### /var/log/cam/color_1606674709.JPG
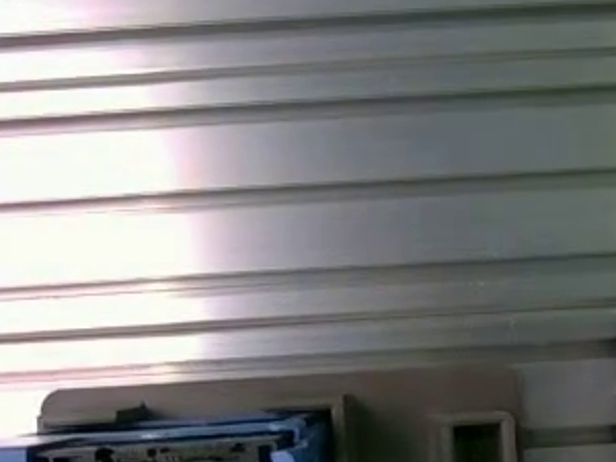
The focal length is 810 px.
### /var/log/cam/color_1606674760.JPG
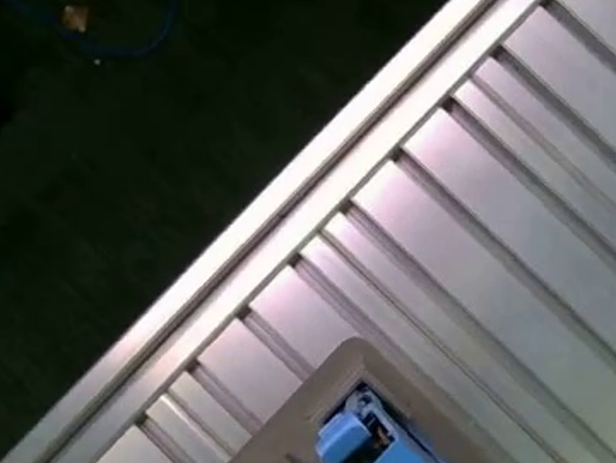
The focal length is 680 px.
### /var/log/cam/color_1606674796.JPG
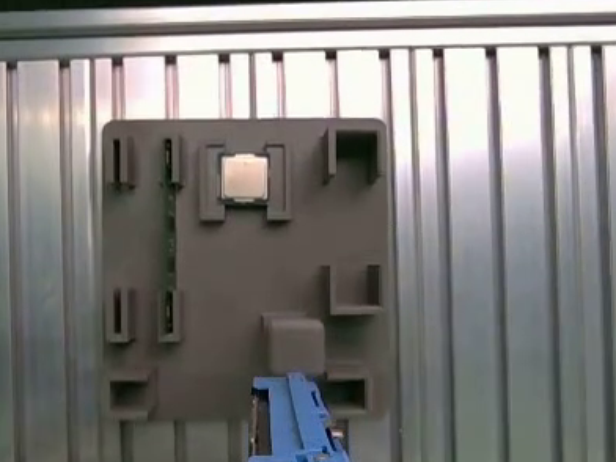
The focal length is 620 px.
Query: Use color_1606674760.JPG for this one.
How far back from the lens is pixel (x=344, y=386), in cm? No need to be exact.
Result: 34cm.
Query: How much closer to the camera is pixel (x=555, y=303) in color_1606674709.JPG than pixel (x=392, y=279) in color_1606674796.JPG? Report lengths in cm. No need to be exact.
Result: 10cm.
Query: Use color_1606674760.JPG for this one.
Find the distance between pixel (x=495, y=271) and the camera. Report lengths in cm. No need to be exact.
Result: 36cm.
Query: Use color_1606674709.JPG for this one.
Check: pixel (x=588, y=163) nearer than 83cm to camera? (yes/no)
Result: Yes.
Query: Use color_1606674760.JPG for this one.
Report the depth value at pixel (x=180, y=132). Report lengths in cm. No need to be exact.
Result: 123cm.
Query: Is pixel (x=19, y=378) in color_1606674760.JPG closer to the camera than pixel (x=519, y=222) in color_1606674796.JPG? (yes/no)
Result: No.
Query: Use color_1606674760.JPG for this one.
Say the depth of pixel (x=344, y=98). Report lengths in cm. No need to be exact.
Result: 121cm.
